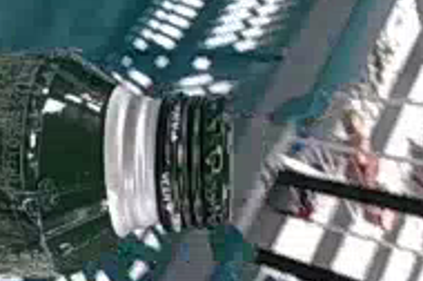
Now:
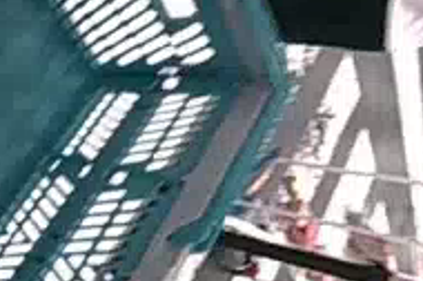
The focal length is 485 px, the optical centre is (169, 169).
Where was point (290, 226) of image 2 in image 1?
[348, 162]
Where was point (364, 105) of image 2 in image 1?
out of view
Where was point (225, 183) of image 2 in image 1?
[334, 53]
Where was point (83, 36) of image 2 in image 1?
out of view
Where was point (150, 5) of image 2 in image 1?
out of view
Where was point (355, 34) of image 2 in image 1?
out of view
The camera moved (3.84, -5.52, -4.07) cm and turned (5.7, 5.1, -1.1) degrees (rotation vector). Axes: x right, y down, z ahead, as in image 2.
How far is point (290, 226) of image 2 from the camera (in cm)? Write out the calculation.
Same point in image 1: (348, 162)
Lens distortion: small
With the camera's turn undone = (348, 162) rotated by (-5.7, -5.1, 1.1) degrees = (301, 213)
Parallax in y = 213 - 226 = -13 px
Pixels from centre = 213 - 169 = 44 px
Depth = (focal length * move down - pixels from centre * move ahead) / parallax = (485 * (-5.52) - 44 * (-4.07)) / (-13) = (-2677.2 - (-179.08)) / (-13) = -2498.12 / (-13) = 192.2 cm
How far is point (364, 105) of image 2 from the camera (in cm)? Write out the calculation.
Same point in image 1: out of view, so can't triangulate
Depth ~ 377.1 cm
